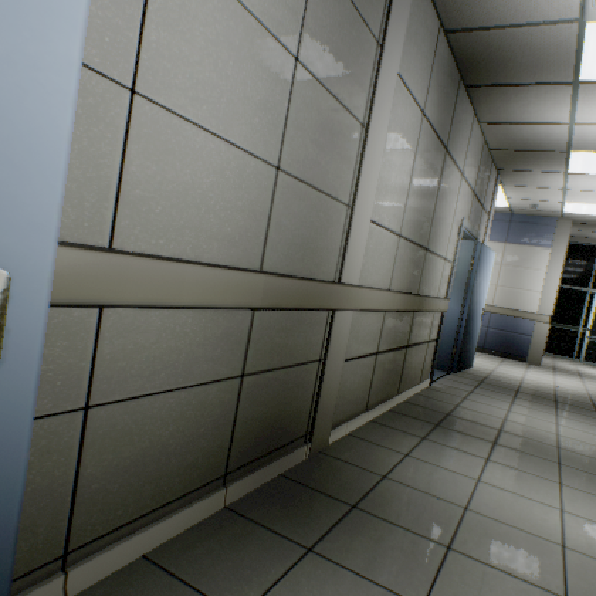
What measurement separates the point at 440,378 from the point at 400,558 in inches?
187

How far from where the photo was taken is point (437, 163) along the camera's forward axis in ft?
14.2

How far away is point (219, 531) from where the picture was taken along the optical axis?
1976 millimetres

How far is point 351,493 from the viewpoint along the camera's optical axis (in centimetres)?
253

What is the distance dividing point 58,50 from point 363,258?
2433 millimetres

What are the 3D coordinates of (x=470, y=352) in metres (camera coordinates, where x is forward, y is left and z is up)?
(7.49, -2.89, -0.92)

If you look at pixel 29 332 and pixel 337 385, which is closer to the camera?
pixel 29 332

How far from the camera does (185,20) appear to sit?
1.49 metres

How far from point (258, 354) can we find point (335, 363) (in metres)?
0.92

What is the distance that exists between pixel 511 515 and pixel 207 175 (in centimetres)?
249

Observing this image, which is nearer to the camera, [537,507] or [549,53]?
[537,507]

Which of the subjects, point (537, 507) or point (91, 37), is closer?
point (91, 37)

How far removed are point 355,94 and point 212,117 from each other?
1.24 metres

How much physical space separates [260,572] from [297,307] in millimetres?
1209

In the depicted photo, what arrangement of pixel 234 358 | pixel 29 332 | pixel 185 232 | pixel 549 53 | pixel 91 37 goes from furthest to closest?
pixel 549 53 > pixel 234 358 > pixel 185 232 > pixel 91 37 > pixel 29 332

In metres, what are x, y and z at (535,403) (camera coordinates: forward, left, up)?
(5.84, -3.12, -1.39)

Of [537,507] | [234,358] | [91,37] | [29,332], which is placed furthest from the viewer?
[537,507]

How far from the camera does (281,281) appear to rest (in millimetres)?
2206

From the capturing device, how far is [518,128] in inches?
212

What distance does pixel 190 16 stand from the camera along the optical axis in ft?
4.96

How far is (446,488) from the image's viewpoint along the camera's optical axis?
2.79 meters

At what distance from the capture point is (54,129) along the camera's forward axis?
0.98m

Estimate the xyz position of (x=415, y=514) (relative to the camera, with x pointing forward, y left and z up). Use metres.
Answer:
(2.41, -0.63, -1.17)
